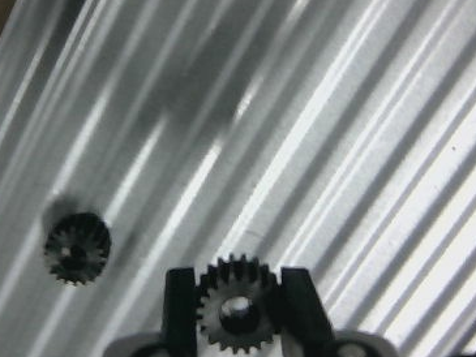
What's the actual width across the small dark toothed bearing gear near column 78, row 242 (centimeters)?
~2.1 cm.
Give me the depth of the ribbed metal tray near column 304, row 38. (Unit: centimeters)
~18.8 cm.
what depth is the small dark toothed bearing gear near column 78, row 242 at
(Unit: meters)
~0.198 m.
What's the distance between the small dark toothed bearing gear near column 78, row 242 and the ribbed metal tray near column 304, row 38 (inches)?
~3.9 in.
